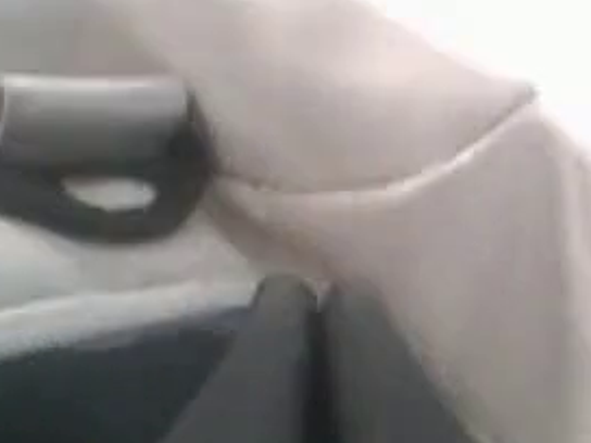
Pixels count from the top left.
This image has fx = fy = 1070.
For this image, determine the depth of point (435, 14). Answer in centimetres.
39.8 centimetres

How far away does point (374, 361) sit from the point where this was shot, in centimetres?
9.9 centimetres

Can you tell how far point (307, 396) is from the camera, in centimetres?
9.7 centimetres

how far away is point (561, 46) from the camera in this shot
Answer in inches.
15.7 inches

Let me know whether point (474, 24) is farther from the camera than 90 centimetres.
no

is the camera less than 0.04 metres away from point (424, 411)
no

